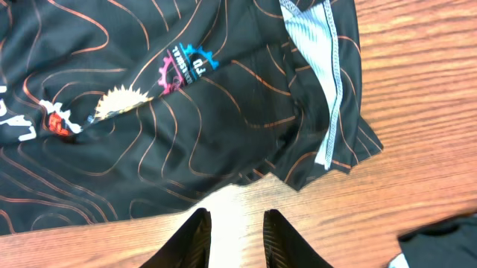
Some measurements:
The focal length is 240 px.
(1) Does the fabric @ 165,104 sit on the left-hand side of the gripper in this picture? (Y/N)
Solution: Y
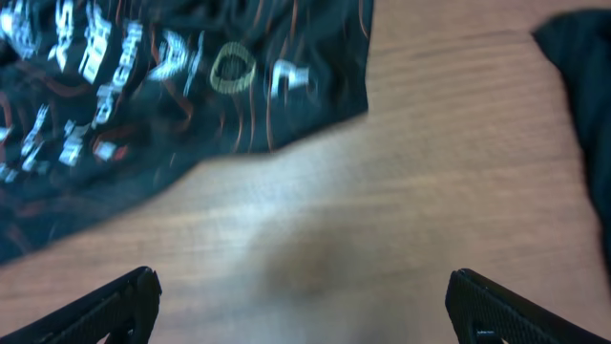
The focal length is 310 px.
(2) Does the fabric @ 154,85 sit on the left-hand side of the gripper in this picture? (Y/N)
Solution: Y
